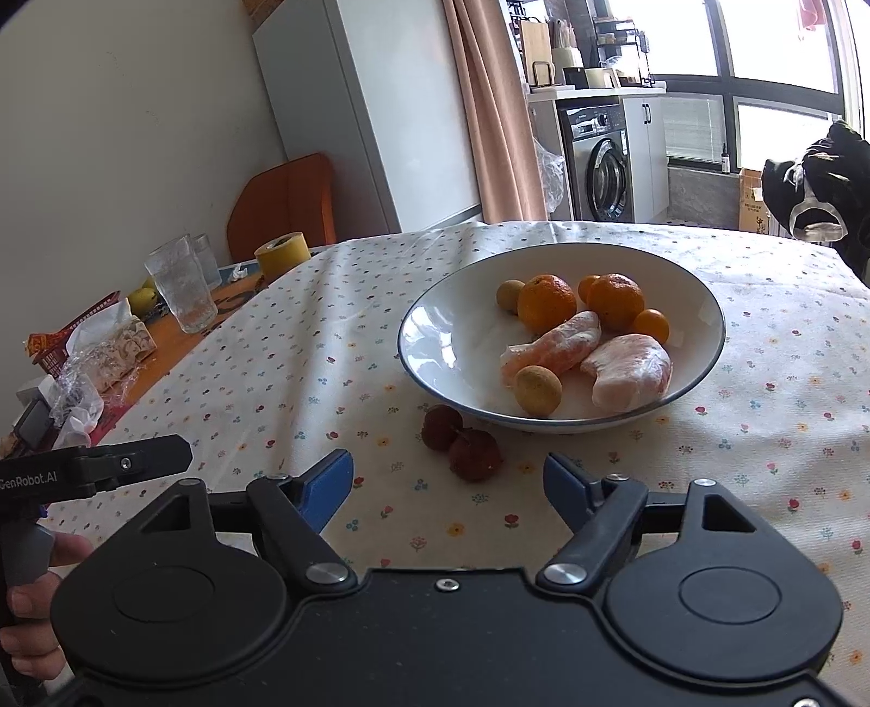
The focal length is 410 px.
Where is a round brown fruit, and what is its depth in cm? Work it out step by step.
Pixel: (442, 423)
Opposite edges: (428, 446), (452, 408)
Size in the image = √((452 - 428)² + (446 - 408)²) = 45 px
True size ≈ 2.5 cm
Distance = focal length × true size / size in the image = 410 × 2.5 / 45 = 22.8 cm
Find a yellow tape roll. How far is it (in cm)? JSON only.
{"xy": [282, 254], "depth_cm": 54.1}
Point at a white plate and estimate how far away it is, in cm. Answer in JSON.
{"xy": [454, 335], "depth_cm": 28.8}
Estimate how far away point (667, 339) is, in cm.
23.4
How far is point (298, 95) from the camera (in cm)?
99.6
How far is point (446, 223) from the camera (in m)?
1.15
